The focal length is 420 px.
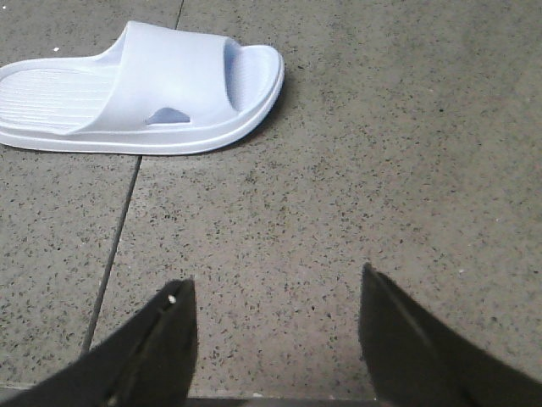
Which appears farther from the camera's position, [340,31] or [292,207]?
[340,31]

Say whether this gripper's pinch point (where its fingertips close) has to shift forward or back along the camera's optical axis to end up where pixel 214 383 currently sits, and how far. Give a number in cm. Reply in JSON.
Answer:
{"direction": "forward", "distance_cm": 10.7}

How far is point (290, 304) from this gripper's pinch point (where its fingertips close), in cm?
13.5

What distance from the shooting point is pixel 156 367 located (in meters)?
0.083

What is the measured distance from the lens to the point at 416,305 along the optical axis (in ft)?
0.306

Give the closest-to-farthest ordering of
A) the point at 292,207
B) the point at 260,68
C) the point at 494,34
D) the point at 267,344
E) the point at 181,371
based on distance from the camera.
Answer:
1. the point at 181,371
2. the point at 267,344
3. the point at 292,207
4. the point at 260,68
5. the point at 494,34

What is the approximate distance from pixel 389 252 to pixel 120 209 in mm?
184

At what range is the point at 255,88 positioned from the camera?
329 mm

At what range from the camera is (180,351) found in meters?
0.100

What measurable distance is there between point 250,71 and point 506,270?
232 mm

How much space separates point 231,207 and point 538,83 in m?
0.282

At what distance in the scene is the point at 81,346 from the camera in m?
0.237

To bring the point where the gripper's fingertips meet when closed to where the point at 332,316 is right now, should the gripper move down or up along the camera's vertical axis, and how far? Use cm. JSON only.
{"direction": "down", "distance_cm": 3.9}

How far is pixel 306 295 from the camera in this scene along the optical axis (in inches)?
9.85

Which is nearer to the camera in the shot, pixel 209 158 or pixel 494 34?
pixel 209 158

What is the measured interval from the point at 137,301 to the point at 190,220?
0.062m

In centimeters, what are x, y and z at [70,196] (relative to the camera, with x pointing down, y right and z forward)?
(0.2, -14.1, 29.9)

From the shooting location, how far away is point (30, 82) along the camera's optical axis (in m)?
0.334

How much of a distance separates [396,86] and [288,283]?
204 mm

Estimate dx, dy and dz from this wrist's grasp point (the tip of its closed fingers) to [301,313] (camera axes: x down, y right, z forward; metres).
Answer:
(0.038, 0.016, 0.128)

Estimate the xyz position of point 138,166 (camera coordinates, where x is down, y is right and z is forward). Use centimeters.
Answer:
(-2.0, -9.8, 31.4)

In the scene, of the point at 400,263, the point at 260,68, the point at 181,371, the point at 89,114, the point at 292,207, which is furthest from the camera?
the point at 260,68

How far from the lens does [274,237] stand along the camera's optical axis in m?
0.274

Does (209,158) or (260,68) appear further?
(260,68)

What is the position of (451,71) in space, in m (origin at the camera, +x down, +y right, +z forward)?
(-0.106, 0.160, 0.368)

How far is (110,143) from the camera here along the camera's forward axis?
0.311 m

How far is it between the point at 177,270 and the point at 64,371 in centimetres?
19.2
